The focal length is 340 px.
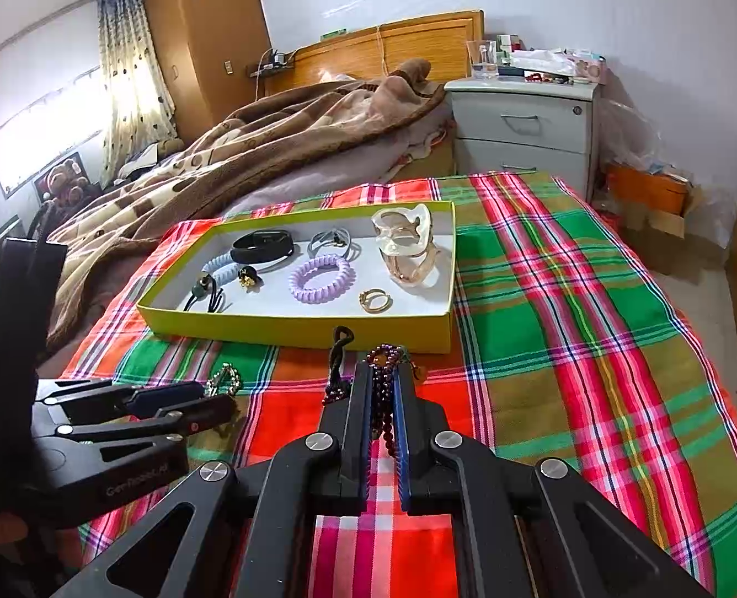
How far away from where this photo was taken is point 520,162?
77.4 cm

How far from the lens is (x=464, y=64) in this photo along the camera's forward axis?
3.256 feet

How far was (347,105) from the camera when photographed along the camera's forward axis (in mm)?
1013

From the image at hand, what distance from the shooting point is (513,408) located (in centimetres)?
16.5

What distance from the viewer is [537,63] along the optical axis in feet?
2.33

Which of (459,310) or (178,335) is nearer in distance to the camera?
(459,310)

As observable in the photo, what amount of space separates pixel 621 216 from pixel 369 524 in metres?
1.09

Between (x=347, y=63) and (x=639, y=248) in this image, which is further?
(x=347, y=63)

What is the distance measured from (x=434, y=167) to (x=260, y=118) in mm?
802

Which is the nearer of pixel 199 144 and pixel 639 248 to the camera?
pixel 639 248

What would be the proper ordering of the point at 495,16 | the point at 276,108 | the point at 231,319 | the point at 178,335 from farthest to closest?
the point at 276,108 > the point at 495,16 > the point at 178,335 > the point at 231,319

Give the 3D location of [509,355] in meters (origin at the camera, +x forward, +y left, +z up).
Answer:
(0.192, -0.086, -0.035)

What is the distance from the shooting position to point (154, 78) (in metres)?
1.74

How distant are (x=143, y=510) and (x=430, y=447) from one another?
7.70 inches

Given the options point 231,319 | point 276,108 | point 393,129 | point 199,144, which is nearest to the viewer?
point 231,319

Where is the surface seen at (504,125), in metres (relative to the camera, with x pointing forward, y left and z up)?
(0.741, -0.348, 0.446)

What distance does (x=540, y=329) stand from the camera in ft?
0.65

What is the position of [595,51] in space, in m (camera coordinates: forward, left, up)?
(0.727, -0.772, 0.844)

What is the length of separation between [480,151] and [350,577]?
0.94m

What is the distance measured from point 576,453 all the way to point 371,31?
162.9 cm

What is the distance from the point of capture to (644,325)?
175 millimetres

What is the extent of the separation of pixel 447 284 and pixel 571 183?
70.6 centimetres

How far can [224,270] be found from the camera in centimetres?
34.3
